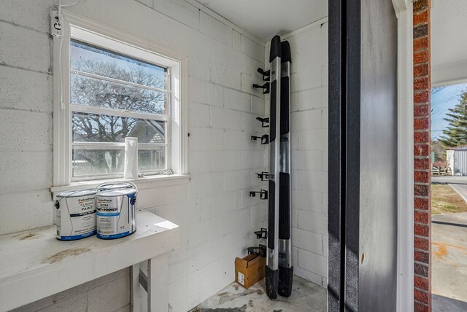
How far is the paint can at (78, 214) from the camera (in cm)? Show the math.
Opposite edges: (75, 190), (75, 240)
Actual size ~ 22.8 cm
Apparent size = 240 - 190 = 50 px
Focal length ~ 210 px
Depth = focal length * actual size / apparent size = 210 * 22.8 / 50 = 95.8 cm
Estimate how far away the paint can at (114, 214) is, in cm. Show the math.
Opposite edges: (116, 188), (116, 239)
Actual size ~ 23.7 cm
Apparent size = 239 - 188 = 51 px
Depth = focal length * actual size / apparent size = 210 * 23.7 / 51 = 97.6 cm
